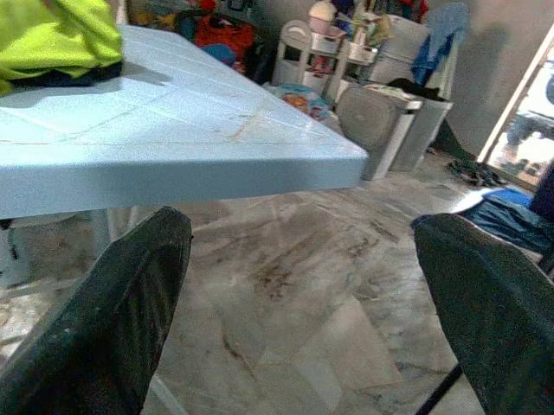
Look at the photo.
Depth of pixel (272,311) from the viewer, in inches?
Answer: 44.2 in, roughly.
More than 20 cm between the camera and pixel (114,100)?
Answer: Yes
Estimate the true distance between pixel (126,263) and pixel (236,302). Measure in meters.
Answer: The distance is about 1.102 m.
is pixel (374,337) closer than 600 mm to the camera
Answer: No
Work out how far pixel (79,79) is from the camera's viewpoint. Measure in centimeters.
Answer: 35.5 cm from the camera.
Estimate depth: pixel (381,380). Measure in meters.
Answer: About 0.982 m.
